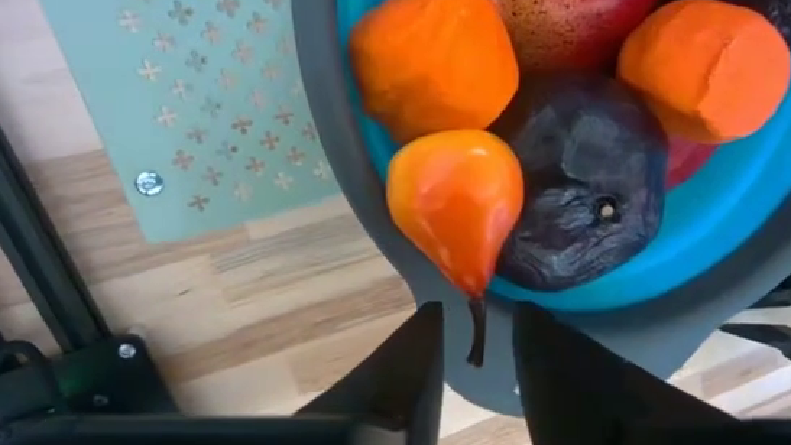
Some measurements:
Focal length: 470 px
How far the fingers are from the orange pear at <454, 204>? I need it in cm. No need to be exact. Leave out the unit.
3
